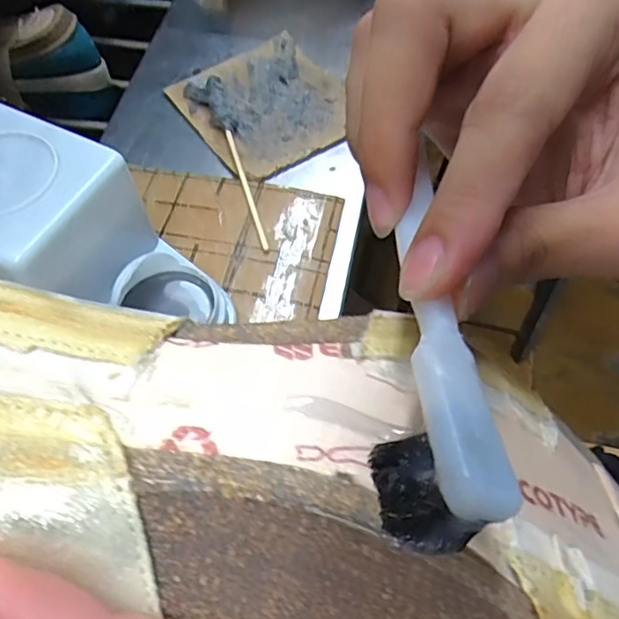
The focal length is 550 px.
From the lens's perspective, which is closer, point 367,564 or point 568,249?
point 367,564

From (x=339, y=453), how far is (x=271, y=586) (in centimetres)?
2.8

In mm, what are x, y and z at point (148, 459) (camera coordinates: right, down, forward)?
(-29, 28, 97)

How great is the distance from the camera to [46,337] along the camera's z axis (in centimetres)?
11.1

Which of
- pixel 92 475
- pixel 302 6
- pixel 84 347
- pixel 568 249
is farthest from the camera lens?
pixel 302 6

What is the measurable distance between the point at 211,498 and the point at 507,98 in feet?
0.330

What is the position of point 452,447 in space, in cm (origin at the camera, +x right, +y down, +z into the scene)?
(2.4, 2.4, 9.1)

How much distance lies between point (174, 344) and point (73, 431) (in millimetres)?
31

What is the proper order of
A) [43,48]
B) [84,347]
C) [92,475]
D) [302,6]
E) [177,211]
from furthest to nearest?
1. [302,6]
2. [43,48]
3. [177,211]
4. [84,347]
5. [92,475]

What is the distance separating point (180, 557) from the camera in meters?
0.093

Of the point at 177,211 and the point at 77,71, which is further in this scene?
the point at 77,71

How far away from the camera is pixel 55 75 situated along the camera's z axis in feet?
1.841

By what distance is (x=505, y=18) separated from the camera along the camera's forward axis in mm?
142

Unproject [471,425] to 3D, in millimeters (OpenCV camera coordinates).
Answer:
(28, 21, 95)

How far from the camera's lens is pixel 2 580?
78 mm

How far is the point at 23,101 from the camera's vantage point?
1.886 feet

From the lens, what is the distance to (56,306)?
119mm

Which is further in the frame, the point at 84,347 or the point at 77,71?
the point at 77,71

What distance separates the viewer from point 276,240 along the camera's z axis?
424 mm

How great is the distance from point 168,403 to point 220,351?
2.0 cm

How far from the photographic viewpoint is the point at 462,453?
0.294 ft

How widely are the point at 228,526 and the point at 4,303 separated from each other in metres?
0.066
